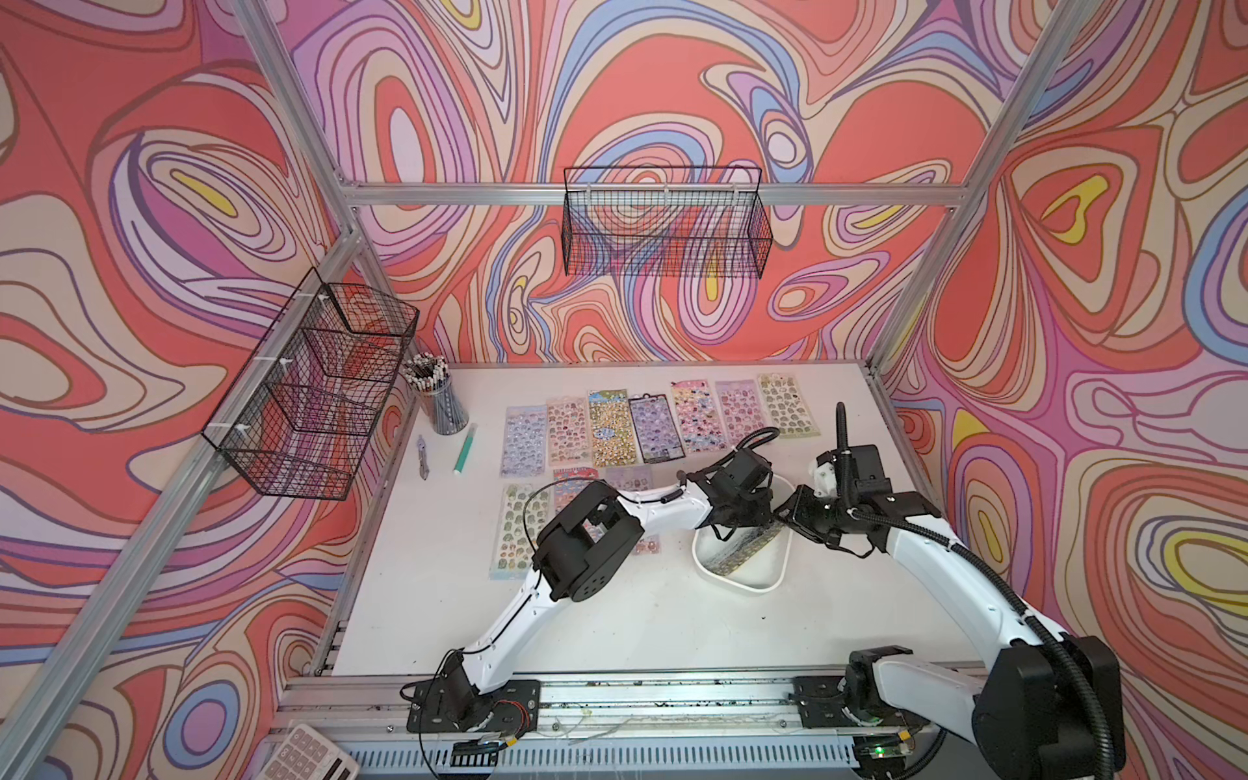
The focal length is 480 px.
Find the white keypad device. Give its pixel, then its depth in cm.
(301, 754), 69.3 cm
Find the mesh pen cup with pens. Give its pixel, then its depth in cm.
(429, 377), 95.6 cm
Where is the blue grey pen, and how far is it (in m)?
(421, 445), 1.054 m
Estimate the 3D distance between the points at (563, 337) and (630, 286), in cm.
22.2
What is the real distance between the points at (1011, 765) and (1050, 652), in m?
0.109
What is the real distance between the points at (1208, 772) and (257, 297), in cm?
138.4
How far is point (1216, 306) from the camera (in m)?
0.537
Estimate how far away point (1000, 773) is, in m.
0.433
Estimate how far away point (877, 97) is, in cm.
80.8
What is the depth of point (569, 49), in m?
0.765
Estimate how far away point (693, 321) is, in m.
1.172
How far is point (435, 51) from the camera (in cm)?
75.8
